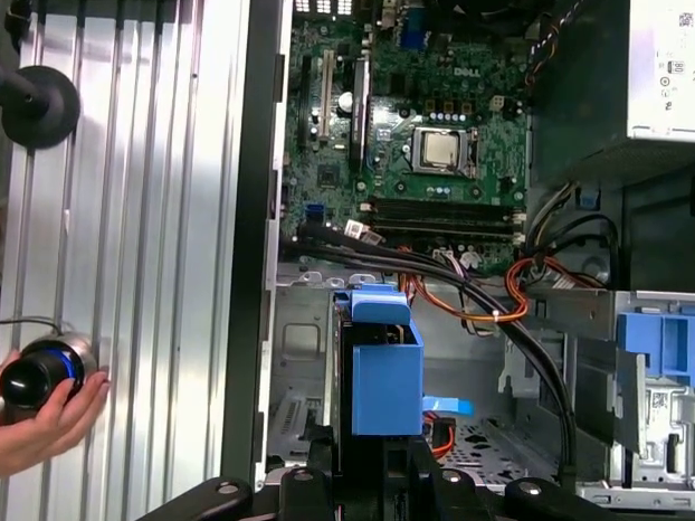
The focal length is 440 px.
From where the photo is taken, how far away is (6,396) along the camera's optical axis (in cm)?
37.6

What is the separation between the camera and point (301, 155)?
432mm

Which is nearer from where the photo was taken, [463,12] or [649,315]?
[649,315]

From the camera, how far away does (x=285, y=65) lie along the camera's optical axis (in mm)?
285

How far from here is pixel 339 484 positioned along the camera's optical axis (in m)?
0.128

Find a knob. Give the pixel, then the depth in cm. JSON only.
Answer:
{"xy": [37, 373], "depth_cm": 38.2}

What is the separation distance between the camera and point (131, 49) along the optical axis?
0.451m

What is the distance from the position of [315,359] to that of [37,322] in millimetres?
275

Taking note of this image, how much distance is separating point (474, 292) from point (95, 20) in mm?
462

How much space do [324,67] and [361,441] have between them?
0.385 m

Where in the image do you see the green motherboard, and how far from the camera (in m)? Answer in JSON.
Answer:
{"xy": [322, 172], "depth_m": 0.432}

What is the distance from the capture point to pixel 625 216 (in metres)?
0.447

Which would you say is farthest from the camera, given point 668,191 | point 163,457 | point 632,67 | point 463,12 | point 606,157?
point 163,457

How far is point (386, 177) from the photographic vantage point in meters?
0.435

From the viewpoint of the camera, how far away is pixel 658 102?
0.992ft

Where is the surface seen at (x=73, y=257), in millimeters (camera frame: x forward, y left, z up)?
(438, 275, 3)

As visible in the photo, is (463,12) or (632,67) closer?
(632,67)

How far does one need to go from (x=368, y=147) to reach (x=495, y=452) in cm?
29.6

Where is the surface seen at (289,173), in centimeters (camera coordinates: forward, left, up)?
(43.1, 5.6, 8.4)
